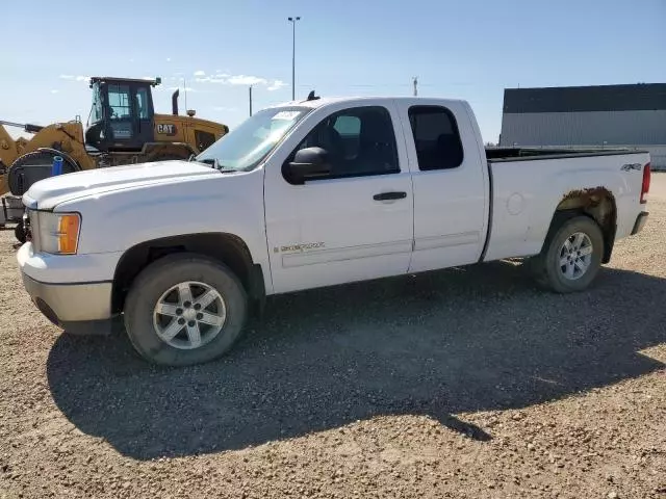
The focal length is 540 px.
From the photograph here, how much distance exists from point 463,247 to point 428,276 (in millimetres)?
1451

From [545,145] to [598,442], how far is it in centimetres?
5297

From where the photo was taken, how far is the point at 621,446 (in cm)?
308

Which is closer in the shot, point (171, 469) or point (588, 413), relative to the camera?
point (171, 469)

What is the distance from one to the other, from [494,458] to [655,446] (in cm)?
96

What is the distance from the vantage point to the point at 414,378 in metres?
3.89

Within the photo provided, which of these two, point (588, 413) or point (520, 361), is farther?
point (520, 361)

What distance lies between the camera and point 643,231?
9.87 m

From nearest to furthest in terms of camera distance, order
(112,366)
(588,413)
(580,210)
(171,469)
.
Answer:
(171,469) → (588,413) → (112,366) → (580,210)

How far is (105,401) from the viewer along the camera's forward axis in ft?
11.8

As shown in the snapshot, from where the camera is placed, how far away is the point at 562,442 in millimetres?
3117

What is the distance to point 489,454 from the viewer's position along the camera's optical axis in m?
3.01

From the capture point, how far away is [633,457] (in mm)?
2975

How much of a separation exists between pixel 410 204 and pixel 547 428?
6.93 feet

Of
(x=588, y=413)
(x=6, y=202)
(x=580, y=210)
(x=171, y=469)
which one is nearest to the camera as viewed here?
(x=171, y=469)

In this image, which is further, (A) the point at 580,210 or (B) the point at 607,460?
(A) the point at 580,210

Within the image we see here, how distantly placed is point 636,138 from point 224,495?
57.7 m

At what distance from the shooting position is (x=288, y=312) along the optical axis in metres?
5.26

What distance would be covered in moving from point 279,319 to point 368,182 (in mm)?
1566

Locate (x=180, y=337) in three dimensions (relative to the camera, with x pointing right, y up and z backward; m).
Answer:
(-1.17, -0.68, -4.15)

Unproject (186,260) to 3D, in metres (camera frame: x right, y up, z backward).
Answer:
(-1.08, -0.08, -3.98)

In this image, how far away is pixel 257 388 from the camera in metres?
3.76

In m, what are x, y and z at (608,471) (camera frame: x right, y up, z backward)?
(1.46, -1.18, -2.86)
